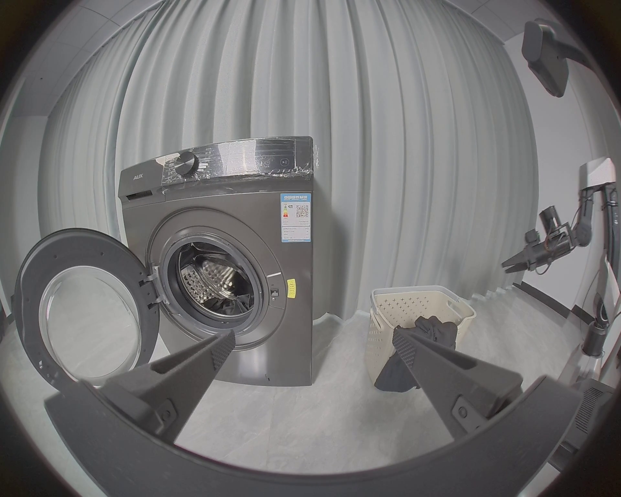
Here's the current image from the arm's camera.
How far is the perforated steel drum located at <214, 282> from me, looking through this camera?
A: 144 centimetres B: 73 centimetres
B
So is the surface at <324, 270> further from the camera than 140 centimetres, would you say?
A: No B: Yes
A
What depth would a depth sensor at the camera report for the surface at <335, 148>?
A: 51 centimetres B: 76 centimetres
B
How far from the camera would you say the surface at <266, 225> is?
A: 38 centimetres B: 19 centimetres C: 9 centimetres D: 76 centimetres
A
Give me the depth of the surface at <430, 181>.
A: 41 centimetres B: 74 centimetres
B
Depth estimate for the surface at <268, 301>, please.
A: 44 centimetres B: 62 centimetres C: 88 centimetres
A
